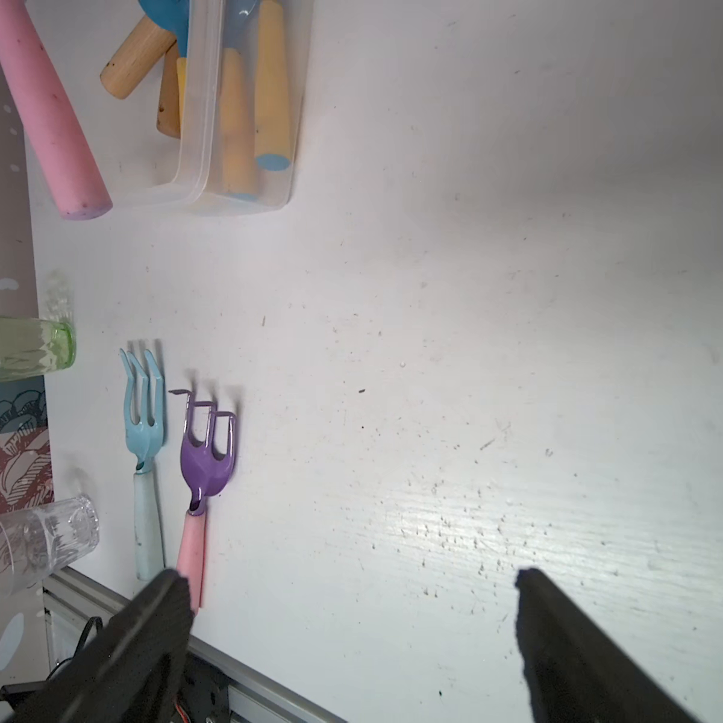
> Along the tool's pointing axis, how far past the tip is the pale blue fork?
27.9cm
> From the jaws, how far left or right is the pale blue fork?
21.0cm to the left
